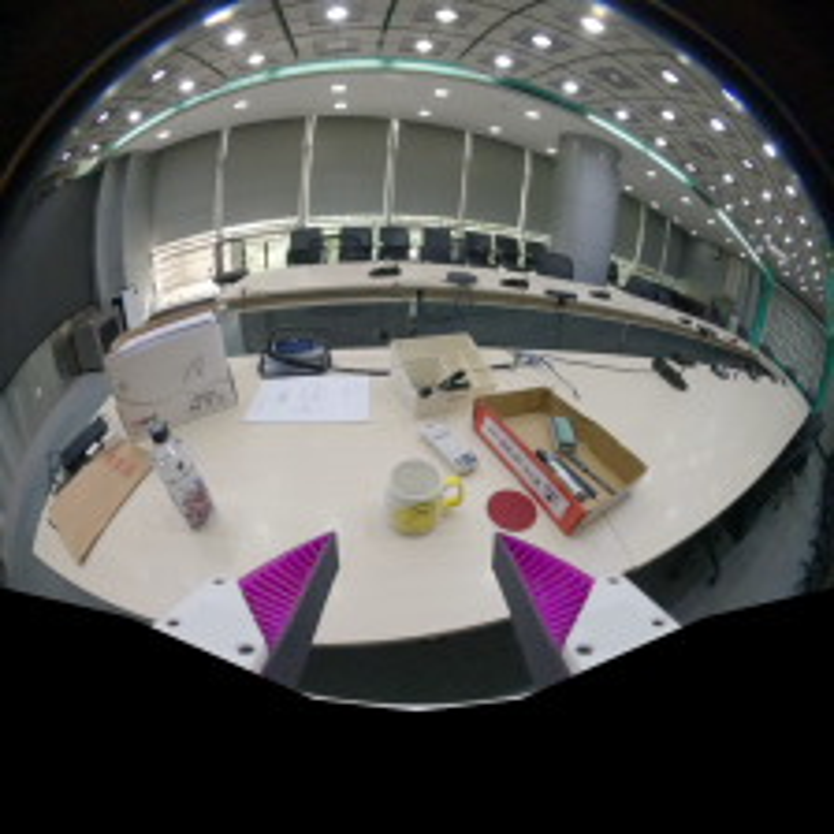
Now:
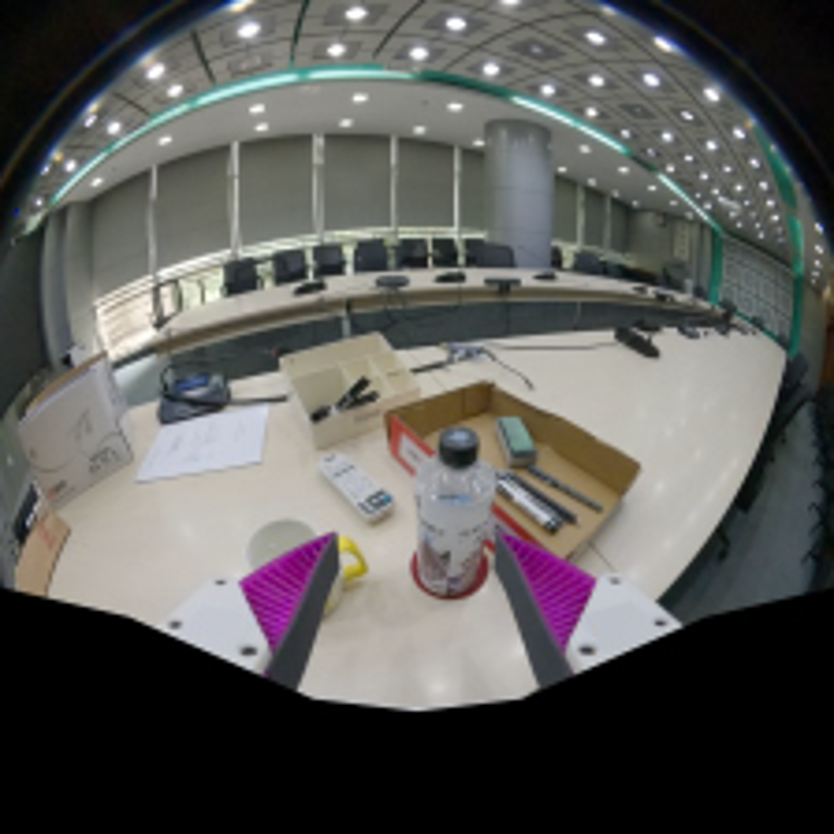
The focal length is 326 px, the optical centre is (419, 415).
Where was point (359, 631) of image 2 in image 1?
[451, 543]
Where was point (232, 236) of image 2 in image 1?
[300, 205]
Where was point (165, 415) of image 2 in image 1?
[266, 369]
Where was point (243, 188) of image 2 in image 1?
[317, 160]
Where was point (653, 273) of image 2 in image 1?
[702, 304]
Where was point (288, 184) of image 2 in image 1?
[362, 163]
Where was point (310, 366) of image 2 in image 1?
[413, 352]
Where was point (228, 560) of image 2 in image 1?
[349, 489]
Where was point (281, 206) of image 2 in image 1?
[352, 183]
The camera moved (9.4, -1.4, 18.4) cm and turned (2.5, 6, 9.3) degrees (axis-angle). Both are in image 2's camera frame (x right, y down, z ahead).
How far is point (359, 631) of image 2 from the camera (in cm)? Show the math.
Same point in image 1: (451, 543)
Lens distortion: too large to triangulate
Depth by eye ≈ 27.6 cm
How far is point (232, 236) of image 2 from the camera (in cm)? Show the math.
Same point in image 1: (300, 205)
Lens distortion: too large to triangulate
Depth by eye ≈ 369.6 cm
